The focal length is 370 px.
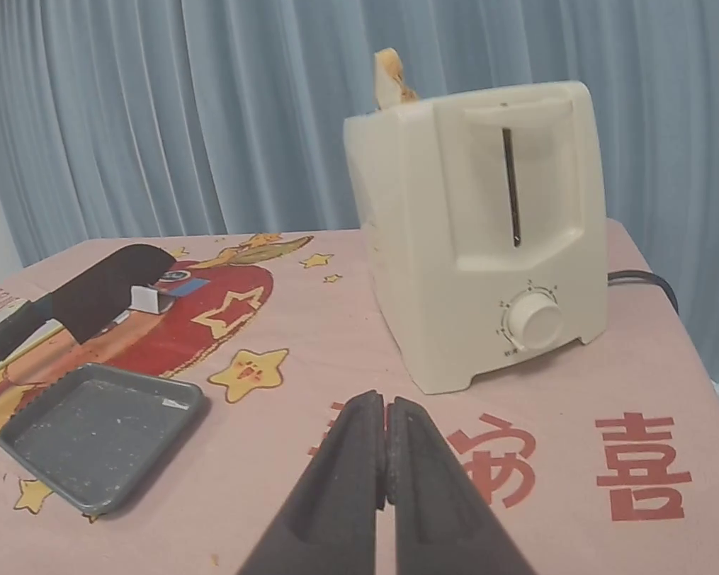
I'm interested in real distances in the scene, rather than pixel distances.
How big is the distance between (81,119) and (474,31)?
5.655 feet

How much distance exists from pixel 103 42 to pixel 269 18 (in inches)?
34.51

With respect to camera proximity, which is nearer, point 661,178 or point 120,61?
point 661,178

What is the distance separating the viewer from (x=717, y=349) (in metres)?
0.813

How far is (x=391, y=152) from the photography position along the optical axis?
164 millimetres

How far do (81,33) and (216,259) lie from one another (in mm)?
1577

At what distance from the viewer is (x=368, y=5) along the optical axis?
26.99 inches

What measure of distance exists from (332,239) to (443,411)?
1.086 ft

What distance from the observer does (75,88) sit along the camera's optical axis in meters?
1.297

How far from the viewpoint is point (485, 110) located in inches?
5.84

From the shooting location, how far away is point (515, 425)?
0.175 metres

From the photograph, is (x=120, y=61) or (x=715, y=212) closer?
(x=715, y=212)

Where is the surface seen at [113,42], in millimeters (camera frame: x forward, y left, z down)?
(1094, 1004, -905)

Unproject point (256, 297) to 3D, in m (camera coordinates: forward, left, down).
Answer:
(0.372, 0.105, 0.012)

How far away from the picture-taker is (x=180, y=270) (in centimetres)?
50.0

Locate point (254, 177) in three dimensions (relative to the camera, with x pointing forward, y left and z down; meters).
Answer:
(1.131, 0.343, -0.345)

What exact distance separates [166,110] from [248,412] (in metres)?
1.279

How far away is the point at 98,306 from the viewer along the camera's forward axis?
0.360 meters

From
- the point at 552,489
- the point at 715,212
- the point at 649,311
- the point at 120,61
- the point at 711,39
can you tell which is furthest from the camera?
the point at 120,61

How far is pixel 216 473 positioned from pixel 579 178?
0.805 ft

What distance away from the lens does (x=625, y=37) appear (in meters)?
0.497

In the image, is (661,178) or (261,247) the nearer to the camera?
(261,247)

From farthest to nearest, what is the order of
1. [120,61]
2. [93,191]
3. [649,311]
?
1. [93,191]
2. [120,61]
3. [649,311]
